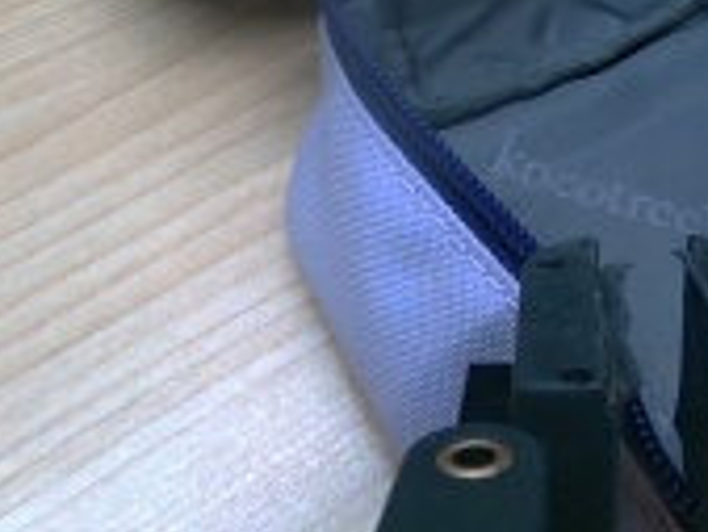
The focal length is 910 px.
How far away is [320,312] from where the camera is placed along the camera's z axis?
0.157m

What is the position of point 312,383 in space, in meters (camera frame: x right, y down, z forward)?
(-0.006, 0.019, 0.150)

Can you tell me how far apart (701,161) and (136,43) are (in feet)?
0.381

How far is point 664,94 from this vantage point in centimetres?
17.2

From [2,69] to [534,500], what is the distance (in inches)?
6.49

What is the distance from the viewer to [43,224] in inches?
6.84

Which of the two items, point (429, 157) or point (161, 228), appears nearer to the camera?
point (429, 157)

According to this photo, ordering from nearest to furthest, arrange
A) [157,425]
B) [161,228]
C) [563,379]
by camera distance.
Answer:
[563,379] < [157,425] < [161,228]

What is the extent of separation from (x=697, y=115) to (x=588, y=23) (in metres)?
0.032

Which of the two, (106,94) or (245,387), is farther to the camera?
(106,94)

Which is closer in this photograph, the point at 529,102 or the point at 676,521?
the point at 676,521

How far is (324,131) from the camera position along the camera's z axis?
0.432 ft

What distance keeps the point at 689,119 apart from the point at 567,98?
0.024m

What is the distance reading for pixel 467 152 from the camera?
0.563 feet

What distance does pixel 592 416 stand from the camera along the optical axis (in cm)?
7.4

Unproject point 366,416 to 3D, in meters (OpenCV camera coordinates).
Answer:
(0.003, 0.024, 0.145)

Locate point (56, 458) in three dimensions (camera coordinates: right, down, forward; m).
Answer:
(-0.043, 0.029, 0.148)

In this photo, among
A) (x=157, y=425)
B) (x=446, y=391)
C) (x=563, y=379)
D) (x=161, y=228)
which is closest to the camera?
(x=563, y=379)

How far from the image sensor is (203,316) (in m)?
0.159

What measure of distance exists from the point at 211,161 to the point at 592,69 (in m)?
0.077

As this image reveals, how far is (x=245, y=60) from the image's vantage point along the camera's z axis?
19.3 centimetres

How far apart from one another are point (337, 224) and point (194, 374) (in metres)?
0.042

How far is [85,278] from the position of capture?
0.546ft
